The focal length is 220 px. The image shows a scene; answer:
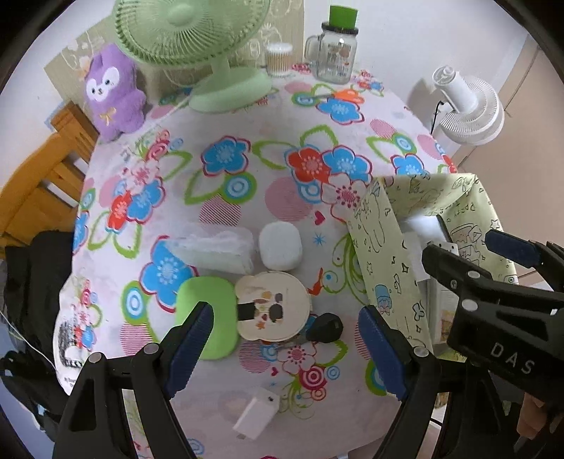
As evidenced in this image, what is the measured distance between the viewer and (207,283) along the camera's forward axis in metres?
0.227

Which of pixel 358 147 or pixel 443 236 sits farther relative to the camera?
pixel 358 147

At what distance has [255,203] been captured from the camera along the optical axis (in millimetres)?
263

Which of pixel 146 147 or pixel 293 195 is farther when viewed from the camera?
pixel 146 147

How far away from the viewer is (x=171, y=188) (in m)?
0.276

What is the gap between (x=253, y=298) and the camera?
21.9cm

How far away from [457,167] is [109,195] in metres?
1.592

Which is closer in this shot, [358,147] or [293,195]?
[293,195]

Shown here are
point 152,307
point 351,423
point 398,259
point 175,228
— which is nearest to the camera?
point 398,259

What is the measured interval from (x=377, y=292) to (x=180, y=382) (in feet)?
0.584

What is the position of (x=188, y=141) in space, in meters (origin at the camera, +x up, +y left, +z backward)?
(0.176, 0.160, -0.306)

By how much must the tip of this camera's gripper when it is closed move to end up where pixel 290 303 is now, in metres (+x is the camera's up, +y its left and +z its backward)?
(-0.023, -0.007, -0.086)

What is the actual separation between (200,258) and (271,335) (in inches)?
4.19

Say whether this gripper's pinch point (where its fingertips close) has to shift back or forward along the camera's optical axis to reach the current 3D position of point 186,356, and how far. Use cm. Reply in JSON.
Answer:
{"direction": "back", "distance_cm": 5.2}

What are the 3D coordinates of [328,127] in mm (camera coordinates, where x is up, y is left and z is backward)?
(191, -71, -308)

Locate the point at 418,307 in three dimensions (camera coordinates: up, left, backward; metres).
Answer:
(-0.043, -0.094, -0.127)

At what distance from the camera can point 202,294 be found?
22.2 centimetres

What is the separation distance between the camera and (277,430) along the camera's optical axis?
0.581 feet

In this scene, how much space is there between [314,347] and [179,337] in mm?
164

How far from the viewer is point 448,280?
9.4 centimetres

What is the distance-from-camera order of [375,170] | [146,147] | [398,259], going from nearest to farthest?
1. [398,259]
2. [375,170]
3. [146,147]

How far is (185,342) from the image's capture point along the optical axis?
8.0 centimetres

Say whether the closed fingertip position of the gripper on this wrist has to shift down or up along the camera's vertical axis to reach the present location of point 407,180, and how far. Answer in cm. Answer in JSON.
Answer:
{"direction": "up", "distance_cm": 9.2}

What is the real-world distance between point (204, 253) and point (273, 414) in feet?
0.548

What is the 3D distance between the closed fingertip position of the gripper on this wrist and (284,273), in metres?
0.096

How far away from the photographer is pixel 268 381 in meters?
0.198

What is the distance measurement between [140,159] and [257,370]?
14.87 inches
